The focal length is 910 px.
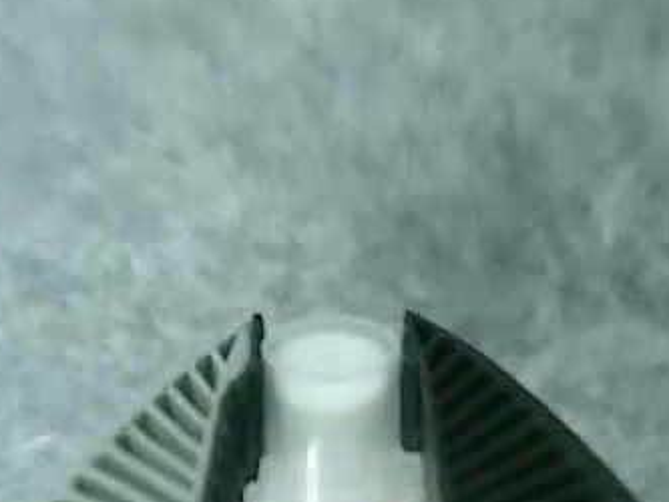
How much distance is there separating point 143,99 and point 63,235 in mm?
27

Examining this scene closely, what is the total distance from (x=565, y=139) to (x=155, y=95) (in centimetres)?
6.7

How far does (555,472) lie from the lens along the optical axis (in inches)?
3.84

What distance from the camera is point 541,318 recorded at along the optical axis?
15.2 cm

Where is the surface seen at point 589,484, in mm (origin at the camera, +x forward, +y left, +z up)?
(94, -27, -25)

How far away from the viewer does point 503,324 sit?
0.501ft

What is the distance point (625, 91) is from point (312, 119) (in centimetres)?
5.1

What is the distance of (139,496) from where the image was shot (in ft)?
0.32

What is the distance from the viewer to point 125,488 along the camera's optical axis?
3.88 inches

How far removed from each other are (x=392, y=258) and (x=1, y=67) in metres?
0.07

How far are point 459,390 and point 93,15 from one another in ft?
0.28

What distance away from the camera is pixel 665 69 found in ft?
0.47

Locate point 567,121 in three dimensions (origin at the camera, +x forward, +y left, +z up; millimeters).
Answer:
(145, -38, 21)

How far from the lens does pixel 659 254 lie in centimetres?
14.9

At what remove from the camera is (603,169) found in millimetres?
146

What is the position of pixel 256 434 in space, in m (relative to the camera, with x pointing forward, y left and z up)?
(0.125, 0.011, -0.025)

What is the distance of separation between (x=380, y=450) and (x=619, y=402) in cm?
5.1

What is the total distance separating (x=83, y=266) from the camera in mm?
155
